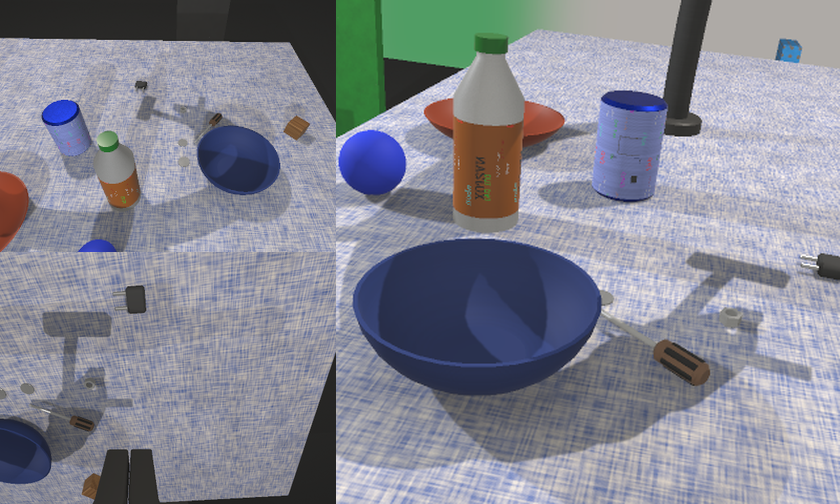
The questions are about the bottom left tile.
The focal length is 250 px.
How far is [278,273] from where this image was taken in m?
0.31

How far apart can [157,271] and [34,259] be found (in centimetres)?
14.6

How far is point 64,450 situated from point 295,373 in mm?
438

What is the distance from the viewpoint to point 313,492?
2227mm

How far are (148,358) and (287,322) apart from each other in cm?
19.4

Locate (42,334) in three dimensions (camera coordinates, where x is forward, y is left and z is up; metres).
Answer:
(0.340, 0.177, 0.062)

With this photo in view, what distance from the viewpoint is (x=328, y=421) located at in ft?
5.64

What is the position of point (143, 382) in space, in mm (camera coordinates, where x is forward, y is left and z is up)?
(398, 40, -7)

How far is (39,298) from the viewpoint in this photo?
311 mm

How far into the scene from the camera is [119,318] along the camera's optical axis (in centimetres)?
33.3

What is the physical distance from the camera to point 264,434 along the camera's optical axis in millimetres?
481

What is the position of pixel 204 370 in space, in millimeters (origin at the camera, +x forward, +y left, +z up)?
(389, -54, 12)

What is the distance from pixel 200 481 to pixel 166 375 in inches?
11.87

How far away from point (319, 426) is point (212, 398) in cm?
163.1

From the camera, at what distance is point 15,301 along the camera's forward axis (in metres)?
0.31

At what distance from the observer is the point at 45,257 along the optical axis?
284mm

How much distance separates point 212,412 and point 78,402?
0.23m

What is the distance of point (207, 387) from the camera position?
410 millimetres
